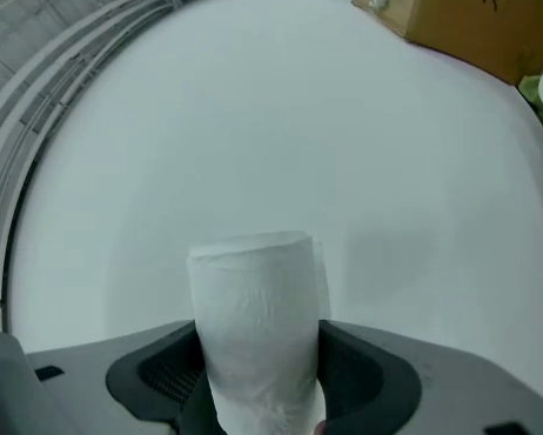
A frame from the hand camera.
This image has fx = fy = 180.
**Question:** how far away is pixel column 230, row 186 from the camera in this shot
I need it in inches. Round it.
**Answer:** 10 inches

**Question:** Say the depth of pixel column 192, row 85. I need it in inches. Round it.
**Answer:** 15 inches

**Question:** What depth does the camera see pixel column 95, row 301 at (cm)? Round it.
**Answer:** 22 centimetres

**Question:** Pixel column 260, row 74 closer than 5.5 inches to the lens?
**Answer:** No

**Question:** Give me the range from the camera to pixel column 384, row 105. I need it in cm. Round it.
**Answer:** 27 centimetres

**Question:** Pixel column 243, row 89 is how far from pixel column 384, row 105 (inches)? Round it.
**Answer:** 11 inches

